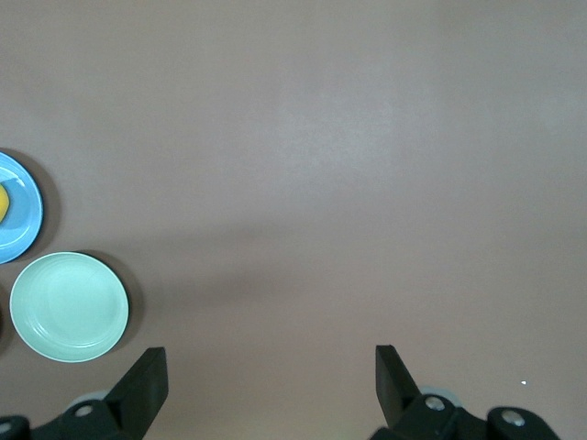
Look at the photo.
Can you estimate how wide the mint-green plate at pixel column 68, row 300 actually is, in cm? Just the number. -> 20.2
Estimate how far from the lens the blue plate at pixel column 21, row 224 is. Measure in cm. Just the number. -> 60.1
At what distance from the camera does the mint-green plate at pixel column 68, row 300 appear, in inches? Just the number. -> 24.6
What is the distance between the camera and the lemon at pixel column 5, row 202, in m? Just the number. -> 0.573
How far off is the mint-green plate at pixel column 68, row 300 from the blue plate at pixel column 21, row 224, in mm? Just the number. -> 152
